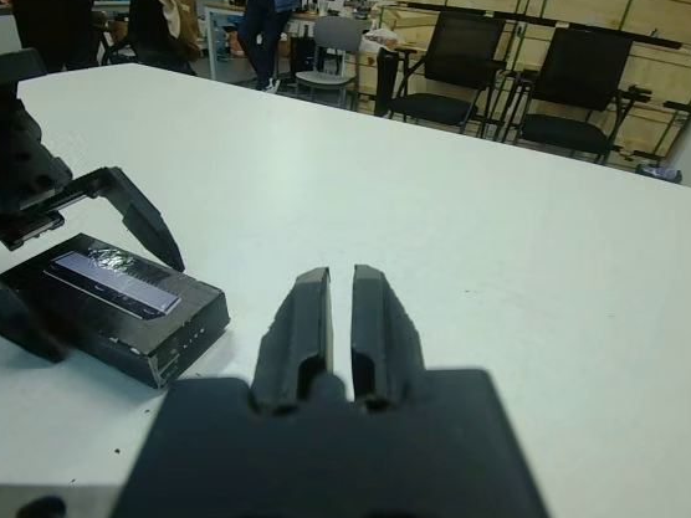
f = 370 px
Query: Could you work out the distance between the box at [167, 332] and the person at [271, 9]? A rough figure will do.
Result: Approx. 3.8 meters
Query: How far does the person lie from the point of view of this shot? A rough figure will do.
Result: Approx. 3.1 meters
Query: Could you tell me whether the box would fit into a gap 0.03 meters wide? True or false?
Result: False
